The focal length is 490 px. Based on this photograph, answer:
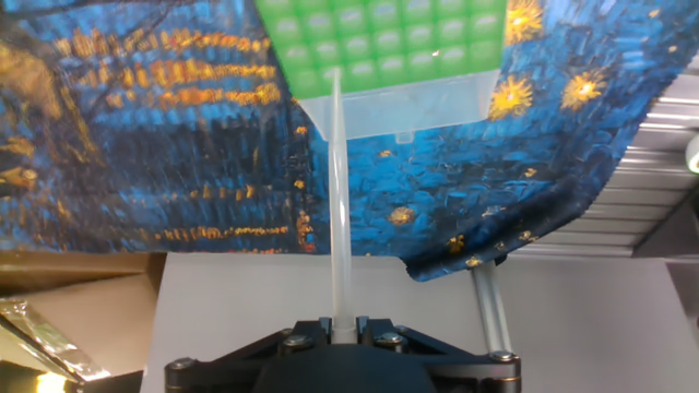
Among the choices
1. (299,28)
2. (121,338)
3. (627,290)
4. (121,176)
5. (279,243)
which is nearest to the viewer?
(299,28)

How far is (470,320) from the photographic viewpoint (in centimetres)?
72.4

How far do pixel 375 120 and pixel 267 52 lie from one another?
0.124 m

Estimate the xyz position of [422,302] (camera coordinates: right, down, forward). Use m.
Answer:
(0.107, 0.171, 0.760)

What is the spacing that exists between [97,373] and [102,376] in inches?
0.89

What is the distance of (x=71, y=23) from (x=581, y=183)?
56.9cm

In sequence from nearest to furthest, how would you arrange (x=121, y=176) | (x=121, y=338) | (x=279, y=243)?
(x=121, y=176), (x=279, y=243), (x=121, y=338)

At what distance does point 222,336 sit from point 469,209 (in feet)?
1.399

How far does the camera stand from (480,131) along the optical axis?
1.763ft

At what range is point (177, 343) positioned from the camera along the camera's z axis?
2.541ft

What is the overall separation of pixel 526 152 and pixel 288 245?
374mm

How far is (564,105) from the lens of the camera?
50.7 centimetres

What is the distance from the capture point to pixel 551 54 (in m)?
0.448

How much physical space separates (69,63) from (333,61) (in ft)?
0.984

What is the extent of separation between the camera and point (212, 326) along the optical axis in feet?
2.562

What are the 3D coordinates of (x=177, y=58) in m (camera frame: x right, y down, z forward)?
(-0.156, -0.119, 0.442)

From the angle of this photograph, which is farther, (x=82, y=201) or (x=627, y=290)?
(x=627, y=290)

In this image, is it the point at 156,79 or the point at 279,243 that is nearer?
the point at 156,79

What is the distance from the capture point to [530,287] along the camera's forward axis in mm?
788

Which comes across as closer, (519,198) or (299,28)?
(299,28)

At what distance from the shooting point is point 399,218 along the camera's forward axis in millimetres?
696

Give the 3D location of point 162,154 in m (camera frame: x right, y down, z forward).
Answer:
(-0.215, -0.042, 0.559)

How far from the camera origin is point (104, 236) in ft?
2.347
